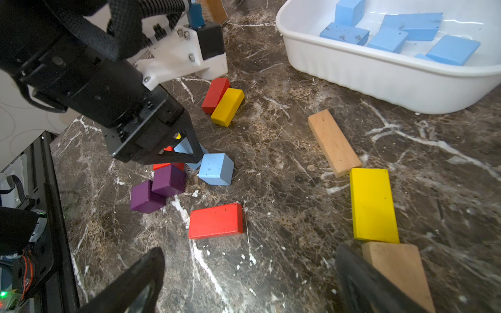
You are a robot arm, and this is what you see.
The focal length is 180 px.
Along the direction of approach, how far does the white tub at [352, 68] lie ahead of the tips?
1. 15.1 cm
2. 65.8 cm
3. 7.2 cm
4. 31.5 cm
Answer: 1
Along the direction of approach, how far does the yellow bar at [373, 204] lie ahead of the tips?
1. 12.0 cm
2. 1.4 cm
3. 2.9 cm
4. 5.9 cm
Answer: 4
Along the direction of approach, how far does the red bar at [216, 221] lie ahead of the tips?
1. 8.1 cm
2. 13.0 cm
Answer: 1
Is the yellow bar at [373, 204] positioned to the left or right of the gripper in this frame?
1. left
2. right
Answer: 2
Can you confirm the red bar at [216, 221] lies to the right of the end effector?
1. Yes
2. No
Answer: 2
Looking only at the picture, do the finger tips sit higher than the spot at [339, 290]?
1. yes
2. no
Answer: 1
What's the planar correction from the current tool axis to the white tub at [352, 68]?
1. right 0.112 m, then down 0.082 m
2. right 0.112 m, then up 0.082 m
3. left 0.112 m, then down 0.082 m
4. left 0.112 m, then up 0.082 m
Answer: 2
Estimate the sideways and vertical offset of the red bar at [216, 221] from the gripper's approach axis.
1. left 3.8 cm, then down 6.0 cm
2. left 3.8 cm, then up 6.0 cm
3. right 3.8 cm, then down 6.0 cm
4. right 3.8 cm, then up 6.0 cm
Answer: 1
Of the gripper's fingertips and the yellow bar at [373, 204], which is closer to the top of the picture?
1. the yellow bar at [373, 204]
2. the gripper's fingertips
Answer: 1
